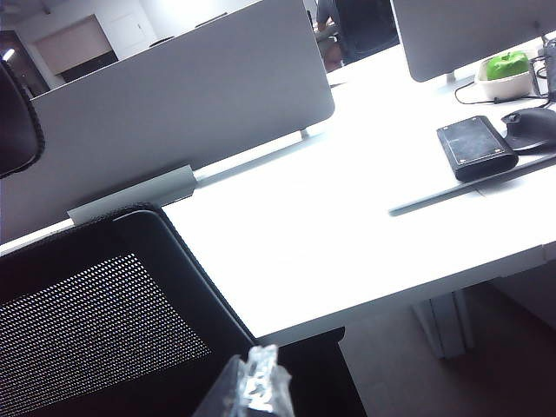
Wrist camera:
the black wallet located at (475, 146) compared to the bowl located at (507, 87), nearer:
The black wallet
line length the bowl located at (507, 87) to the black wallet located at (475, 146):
31.7 cm
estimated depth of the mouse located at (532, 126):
59.8 cm
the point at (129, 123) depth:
109.7 cm
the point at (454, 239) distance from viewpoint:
51.5 cm
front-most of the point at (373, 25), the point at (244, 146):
The point at (244, 146)
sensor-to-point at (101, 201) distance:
112.7 cm
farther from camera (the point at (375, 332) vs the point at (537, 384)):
The point at (375, 332)
